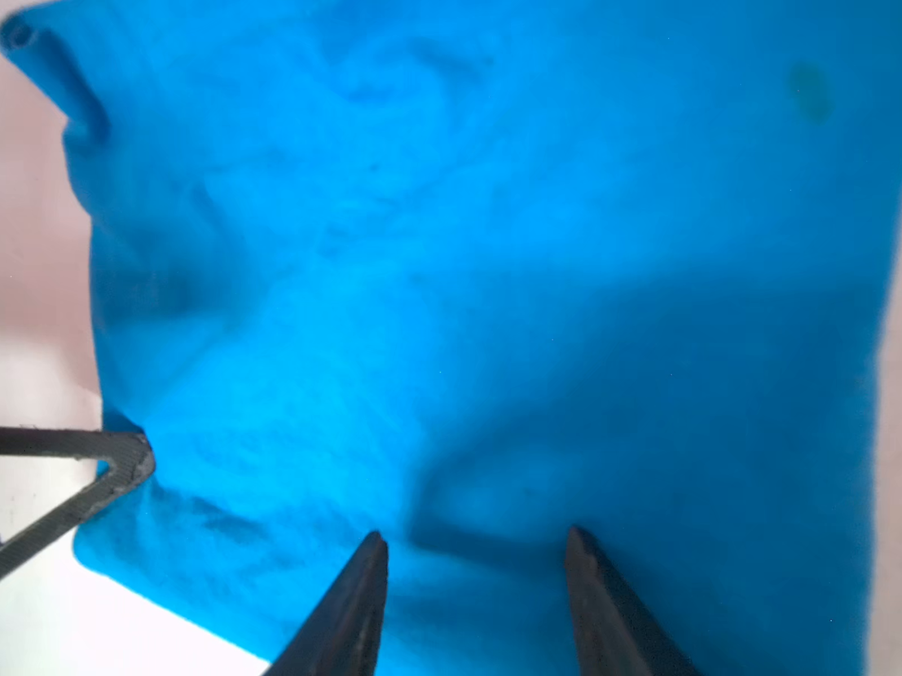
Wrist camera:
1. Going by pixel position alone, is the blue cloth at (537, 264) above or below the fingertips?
above
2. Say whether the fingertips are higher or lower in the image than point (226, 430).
lower
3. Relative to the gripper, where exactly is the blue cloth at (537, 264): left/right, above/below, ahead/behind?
0.016 meters to the right / 0.061 meters up / 0.026 meters forward
